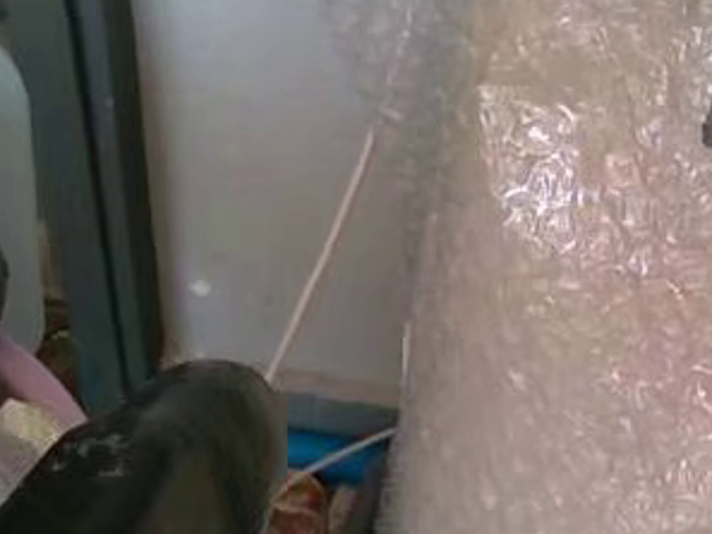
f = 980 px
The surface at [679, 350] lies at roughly 24.5 cm from the camera.
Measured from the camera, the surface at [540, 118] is 23.7 cm away.
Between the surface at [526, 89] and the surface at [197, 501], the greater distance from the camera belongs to the surface at [526, 89].
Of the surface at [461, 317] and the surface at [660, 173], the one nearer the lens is the surface at [660, 173].
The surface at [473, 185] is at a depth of 25.7 cm.
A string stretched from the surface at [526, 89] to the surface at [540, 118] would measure 0.8 cm.
